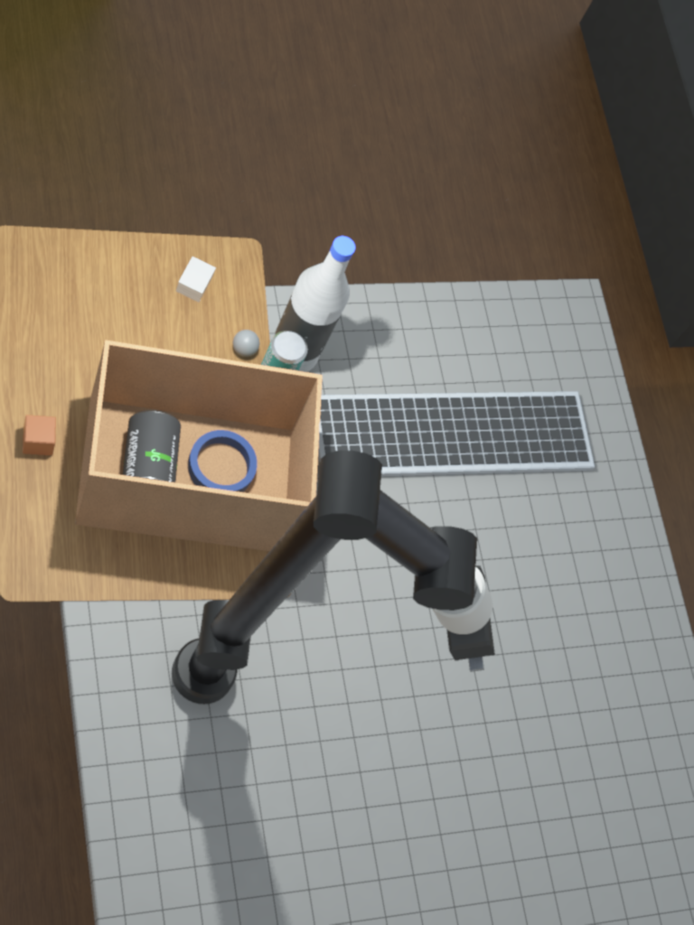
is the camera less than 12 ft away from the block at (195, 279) yes
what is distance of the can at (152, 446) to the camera 7.3 ft
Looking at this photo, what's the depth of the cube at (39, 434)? 7.3 ft
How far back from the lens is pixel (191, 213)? 11.1 ft
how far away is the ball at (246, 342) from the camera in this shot 7.8 ft
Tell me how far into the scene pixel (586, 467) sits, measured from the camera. 8.1 ft
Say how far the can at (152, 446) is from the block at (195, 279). 1.0 ft
